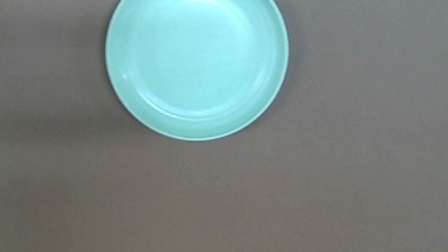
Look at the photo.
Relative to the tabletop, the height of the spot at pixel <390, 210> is 0.0 centimeters.
